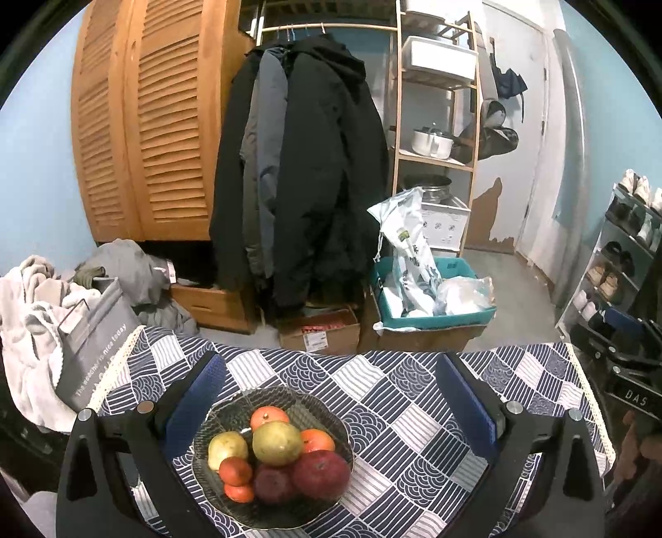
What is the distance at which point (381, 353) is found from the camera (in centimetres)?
47.7

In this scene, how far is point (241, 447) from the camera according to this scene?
29.5 cm

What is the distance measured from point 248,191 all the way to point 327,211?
202 mm

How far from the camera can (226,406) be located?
1.266ft

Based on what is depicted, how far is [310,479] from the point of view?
0.224 m

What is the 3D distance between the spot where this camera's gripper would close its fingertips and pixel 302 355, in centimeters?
36.7

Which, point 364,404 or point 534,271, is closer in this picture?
point 364,404

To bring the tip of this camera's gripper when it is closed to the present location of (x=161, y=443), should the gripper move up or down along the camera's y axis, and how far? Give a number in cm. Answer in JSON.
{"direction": "down", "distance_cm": 1.7}

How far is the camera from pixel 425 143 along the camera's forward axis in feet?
2.399

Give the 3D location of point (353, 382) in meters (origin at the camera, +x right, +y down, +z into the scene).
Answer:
(0.044, 0.185, 0.430)

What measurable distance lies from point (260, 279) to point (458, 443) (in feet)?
2.108

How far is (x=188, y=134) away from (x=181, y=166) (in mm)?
101

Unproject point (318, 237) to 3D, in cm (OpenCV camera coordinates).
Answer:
(-2.8, -10.7, 64.5)

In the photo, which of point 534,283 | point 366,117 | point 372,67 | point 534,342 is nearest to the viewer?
point 366,117

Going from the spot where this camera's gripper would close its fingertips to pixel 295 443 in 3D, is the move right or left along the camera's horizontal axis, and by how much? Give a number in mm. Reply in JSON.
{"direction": "left", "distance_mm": 42}

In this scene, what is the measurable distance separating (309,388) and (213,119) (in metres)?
0.686

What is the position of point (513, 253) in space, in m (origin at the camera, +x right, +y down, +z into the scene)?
(1.502, -0.210, 1.670)

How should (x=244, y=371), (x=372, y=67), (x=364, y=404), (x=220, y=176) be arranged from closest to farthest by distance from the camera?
(x=364, y=404), (x=244, y=371), (x=220, y=176), (x=372, y=67)

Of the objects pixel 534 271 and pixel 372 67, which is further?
pixel 534 271

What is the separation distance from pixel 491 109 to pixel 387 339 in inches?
35.32

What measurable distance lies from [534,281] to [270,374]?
6.055ft

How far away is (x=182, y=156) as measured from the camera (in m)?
0.588

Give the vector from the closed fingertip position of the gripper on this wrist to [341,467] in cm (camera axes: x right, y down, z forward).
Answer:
(1.5, 18.6, 10.7)

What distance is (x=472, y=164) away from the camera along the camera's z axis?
712mm

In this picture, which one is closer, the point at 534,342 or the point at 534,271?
the point at 534,342

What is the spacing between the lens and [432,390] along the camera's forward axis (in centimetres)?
42.2

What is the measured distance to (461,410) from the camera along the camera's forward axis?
79 mm
